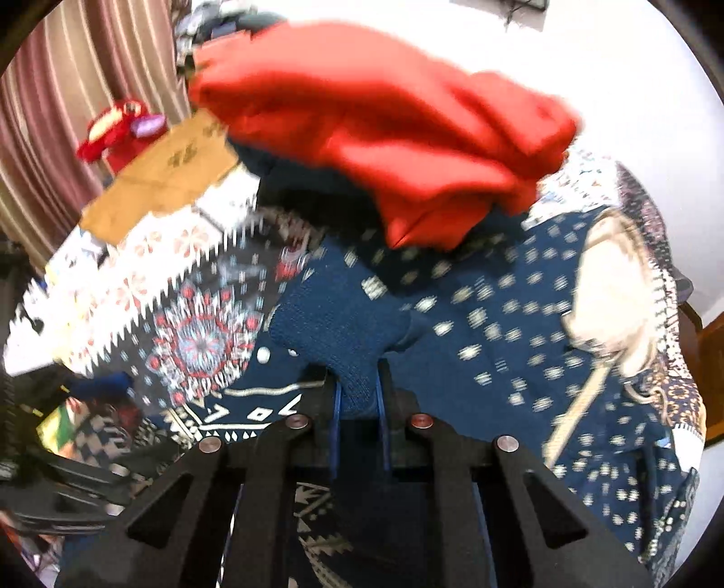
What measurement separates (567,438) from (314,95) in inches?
11.10

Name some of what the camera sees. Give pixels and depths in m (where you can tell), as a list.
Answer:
- red plush toy (117, 131)
- large navy garment (497, 326): 0.187 m
- folded red garment (384, 122): 0.137 m

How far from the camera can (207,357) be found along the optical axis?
0.603 ft

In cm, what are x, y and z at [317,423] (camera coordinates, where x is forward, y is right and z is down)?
(8.1, -1.1, 3.9)

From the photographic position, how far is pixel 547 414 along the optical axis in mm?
151

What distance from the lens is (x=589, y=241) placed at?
0.221 meters

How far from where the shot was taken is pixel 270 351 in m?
0.182

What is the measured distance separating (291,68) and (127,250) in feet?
0.783

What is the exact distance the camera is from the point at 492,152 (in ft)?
0.417

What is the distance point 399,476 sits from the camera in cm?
6.6

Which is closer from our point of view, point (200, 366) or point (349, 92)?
point (349, 92)

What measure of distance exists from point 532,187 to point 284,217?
21.6 centimetres

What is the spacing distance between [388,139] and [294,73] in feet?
0.226

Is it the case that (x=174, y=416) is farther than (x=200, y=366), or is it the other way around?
(x=200, y=366)

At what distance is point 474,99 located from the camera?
0.378 feet

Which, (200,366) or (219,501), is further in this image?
(200,366)

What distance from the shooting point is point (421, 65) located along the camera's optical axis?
119 mm

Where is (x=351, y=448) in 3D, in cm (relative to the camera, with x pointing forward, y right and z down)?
(11.0, -0.1, 6.6)
